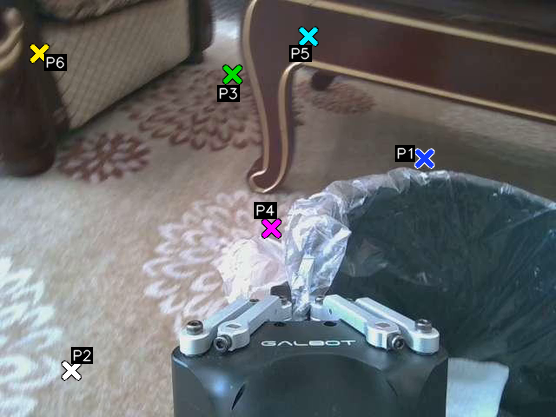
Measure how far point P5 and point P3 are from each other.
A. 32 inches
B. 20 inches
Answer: A
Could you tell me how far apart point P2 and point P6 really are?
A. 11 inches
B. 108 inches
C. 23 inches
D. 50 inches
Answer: C
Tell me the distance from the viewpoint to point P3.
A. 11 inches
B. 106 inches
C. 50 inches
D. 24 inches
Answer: C
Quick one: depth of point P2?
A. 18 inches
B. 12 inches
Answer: A
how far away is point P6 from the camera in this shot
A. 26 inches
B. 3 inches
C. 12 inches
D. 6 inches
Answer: A
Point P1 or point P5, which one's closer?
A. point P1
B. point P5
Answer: B
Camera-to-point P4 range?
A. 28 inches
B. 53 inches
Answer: A
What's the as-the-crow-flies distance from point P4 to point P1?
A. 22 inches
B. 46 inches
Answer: A
